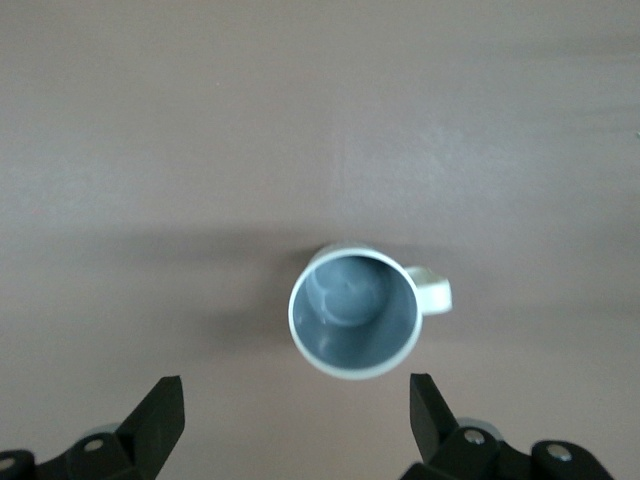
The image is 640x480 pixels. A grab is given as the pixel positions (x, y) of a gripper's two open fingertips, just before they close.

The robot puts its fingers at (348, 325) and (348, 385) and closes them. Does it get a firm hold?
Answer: Yes

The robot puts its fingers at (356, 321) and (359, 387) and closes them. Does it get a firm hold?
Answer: Yes

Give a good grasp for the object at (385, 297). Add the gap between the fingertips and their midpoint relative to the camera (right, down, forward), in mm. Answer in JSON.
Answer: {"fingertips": [[296, 259], [330, 377]], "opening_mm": 89, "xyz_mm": [-6, 55, 273]}

